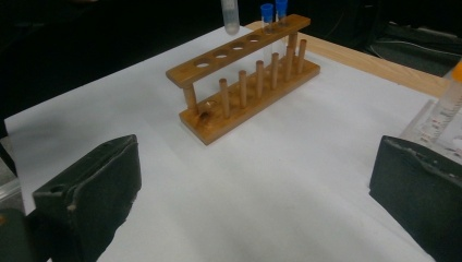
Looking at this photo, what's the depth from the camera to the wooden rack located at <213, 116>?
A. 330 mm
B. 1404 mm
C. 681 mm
A. 330 mm
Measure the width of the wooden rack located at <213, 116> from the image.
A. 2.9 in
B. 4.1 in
B. 4.1 in
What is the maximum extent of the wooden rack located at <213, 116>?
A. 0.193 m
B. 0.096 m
A. 0.193 m
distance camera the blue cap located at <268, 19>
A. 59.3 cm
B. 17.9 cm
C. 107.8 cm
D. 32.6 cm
D. 32.6 cm
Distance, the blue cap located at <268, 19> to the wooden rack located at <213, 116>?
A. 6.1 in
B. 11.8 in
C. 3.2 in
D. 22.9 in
A. 6.1 in
